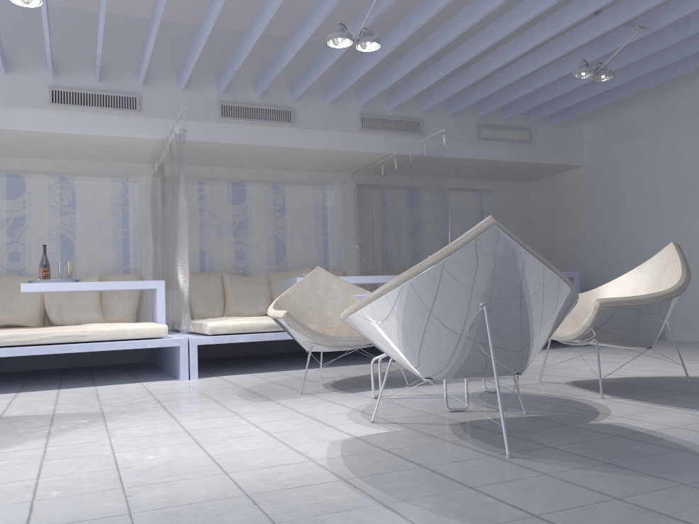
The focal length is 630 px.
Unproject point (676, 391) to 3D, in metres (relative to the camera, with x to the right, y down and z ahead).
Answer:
(1.61, 0.63, 3.11)

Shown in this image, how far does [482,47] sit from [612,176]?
2902 millimetres

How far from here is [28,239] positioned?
20.1ft

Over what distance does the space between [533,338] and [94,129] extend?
4371 millimetres

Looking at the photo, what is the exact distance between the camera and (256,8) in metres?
5.46

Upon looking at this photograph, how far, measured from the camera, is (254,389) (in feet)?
12.6

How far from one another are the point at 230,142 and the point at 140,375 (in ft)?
7.26

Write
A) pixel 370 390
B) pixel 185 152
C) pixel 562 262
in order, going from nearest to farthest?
1. pixel 370 390
2. pixel 185 152
3. pixel 562 262

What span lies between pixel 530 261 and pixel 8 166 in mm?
5476

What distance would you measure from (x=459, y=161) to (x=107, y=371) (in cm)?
414

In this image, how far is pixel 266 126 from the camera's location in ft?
19.4

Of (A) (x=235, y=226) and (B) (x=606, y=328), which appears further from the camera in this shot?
(A) (x=235, y=226)

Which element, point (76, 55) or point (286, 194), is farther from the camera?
point (286, 194)

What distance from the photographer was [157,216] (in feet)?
19.8

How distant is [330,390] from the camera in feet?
11.9

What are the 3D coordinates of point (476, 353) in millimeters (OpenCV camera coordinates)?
(443, 320, 2212)

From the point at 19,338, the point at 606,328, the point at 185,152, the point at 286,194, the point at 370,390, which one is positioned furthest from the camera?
the point at 286,194

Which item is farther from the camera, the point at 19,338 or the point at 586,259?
the point at 586,259

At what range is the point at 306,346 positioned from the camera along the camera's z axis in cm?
379

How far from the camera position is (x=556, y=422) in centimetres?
246

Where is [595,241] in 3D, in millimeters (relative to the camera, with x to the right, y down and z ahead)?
(2836, -235, 7305)

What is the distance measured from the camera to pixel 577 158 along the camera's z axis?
7395 millimetres

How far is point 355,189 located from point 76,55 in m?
3.17
